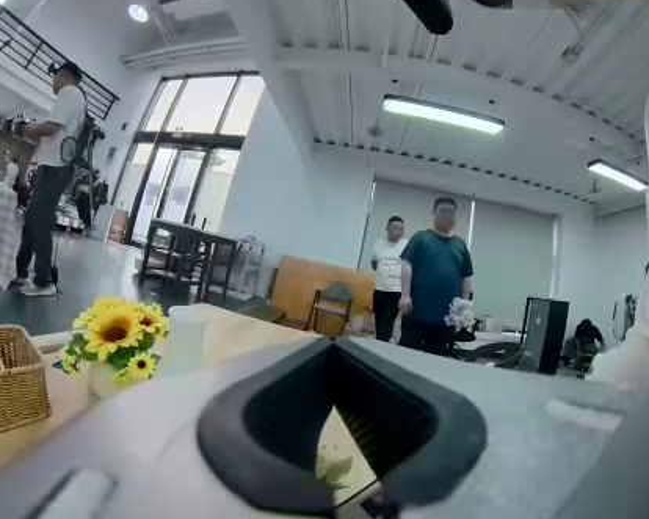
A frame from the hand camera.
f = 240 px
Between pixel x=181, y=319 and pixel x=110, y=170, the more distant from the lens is pixel x=110, y=170.
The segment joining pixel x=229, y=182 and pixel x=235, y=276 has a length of 1.95 m.
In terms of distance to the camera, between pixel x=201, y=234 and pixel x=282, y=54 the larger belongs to pixel x=201, y=234.
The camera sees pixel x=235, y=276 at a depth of 3.17 m.
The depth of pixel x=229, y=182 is 4.06 m.
